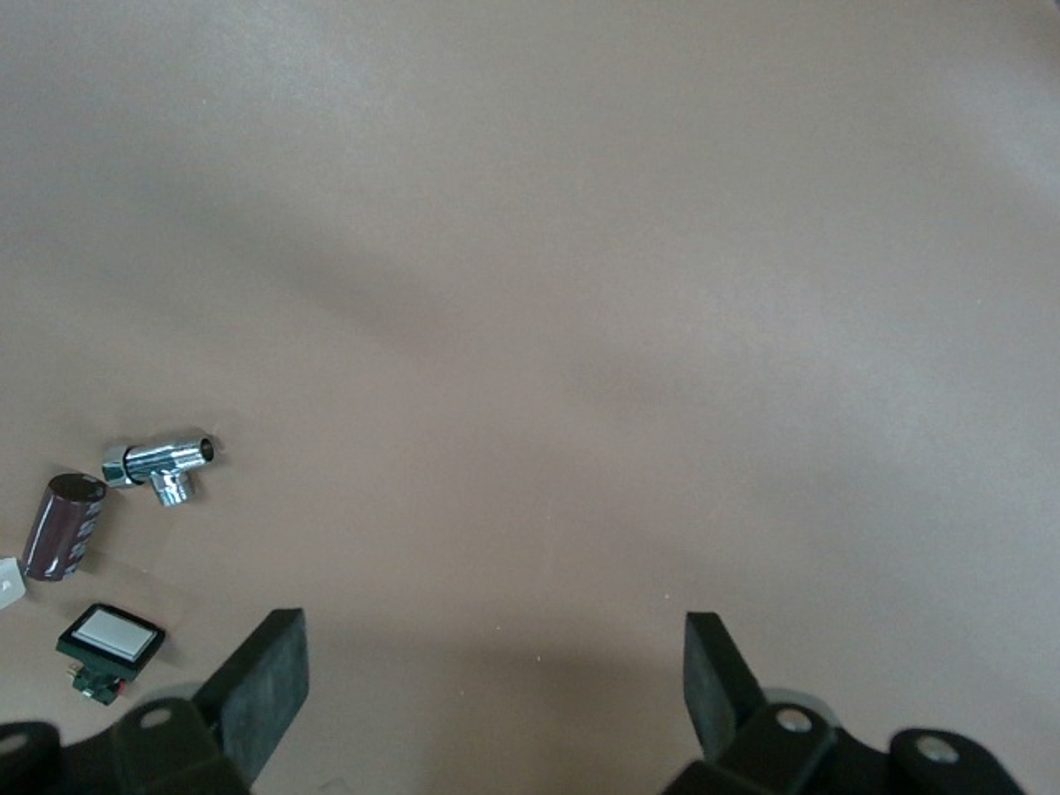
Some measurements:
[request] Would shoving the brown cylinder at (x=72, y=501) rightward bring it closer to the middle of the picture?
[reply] yes
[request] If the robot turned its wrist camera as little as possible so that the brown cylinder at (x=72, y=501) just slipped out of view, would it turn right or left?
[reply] right
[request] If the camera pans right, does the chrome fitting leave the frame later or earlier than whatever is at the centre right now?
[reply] earlier
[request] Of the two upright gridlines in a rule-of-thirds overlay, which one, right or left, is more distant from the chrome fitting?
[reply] right
